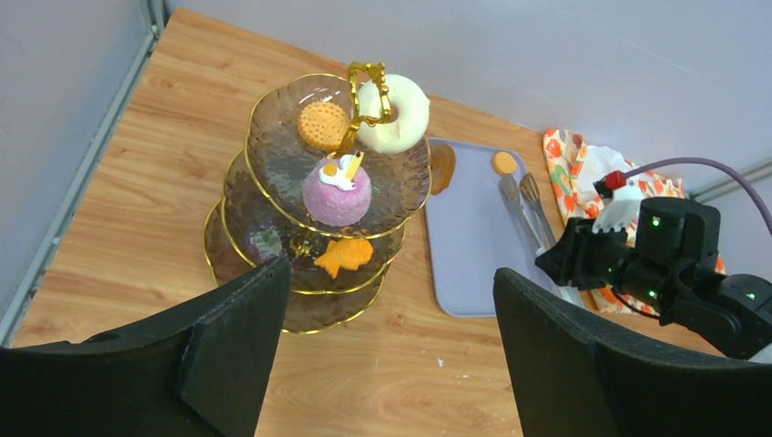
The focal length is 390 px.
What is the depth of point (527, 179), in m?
0.73
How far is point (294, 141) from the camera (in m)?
0.32
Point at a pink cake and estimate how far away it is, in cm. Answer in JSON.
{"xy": [336, 205], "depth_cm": 29.9}
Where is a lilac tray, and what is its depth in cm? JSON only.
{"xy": [478, 241], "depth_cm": 64.4}
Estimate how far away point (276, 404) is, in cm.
45.3
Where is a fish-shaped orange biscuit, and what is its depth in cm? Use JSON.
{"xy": [350, 252], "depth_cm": 41.7}
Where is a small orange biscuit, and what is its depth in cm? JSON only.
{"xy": [322, 122], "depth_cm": 33.3}
